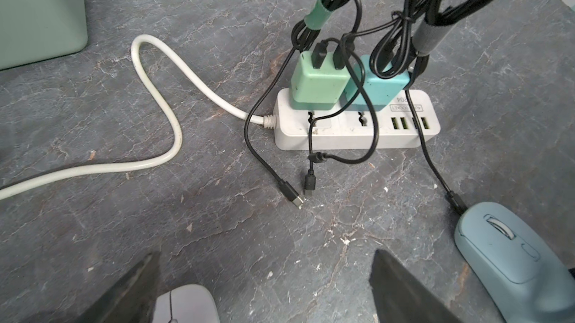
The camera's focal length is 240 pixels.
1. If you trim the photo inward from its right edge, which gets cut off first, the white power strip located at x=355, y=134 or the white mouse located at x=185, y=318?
the white power strip
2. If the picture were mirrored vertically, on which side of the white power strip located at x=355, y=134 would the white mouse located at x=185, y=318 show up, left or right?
left
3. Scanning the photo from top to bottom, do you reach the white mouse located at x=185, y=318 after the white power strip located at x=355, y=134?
yes
